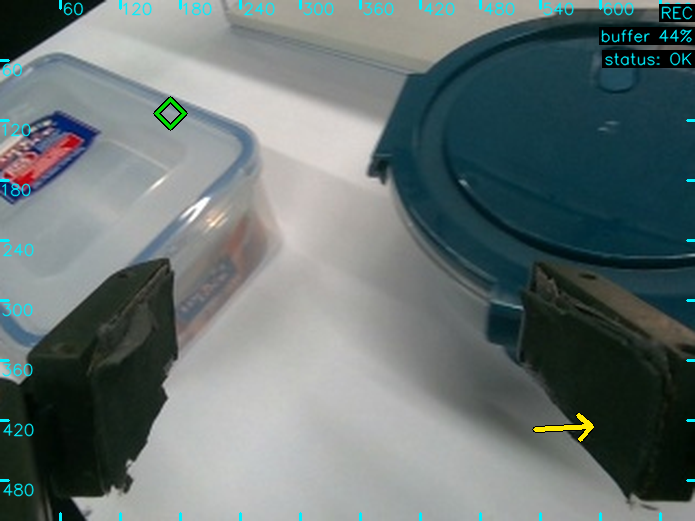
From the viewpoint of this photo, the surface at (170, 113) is 21.1 cm away.
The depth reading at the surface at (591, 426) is 8.2 cm.
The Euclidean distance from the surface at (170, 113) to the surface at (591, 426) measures 20.2 cm.
